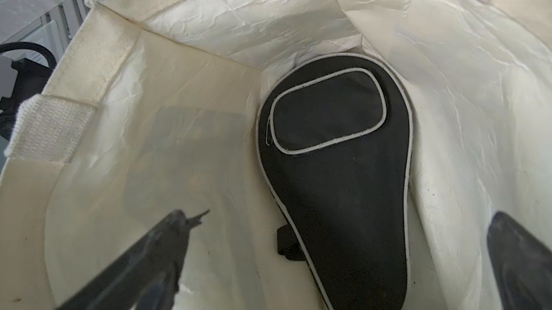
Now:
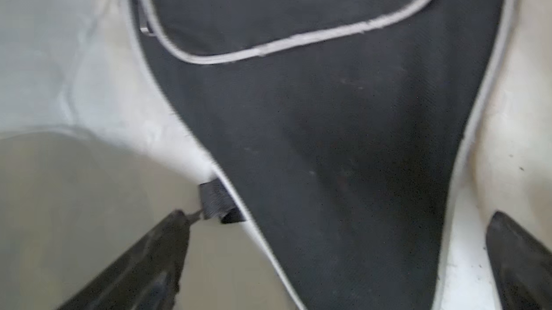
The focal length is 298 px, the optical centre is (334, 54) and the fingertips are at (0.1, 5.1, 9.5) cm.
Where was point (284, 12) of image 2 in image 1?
[327, 131]
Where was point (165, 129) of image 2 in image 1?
[261, 198]
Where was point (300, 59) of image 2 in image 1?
[334, 149]
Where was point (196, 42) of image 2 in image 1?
[290, 145]
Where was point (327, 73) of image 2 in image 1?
[345, 155]
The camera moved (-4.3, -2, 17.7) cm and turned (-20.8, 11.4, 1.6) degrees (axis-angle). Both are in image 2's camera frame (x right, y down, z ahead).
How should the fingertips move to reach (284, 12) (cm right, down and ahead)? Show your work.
Same point in image 1: (327, 131)
Lens distortion: small, but non-square pixels can throw off triangulation
Estimated depth ≈ 15.2 cm
Right of the camera ≈ -2.5 cm
Down from the camera ≈ -2.0 cm
Offset = (right, down, depth) − fingertips = (-2.5, -2.0, 15.2) − (0.1, 5.1, 9.5) = (-2.6, -7.1, 5.7) cm
Would closing now pinch that exact spot? no
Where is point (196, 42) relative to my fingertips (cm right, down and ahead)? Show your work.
Same point in image 1: (290, 145)
Lens distortion: small, but non-square pixels can throw off triangulation
Estimated depth ≈ 17.4 cm
Right of the camera = (x − centre x) × depth ÷ focal length = (196 − 334) × 17.4 ÷ 298 = -8.1 cm
Down from the camera = (y − centre y) × depth ÷ focal length = (42 − 54) × 17.4 ÷ 298 = -0.7 cm
Offset = (right, down, depth) − fingertips = (-8.1, -0.7, 17.4) − (0.1, 5.1, 9.5) = (-8.2, -5.8, 7.9) cm
Would closing now pinch that exact spot? no
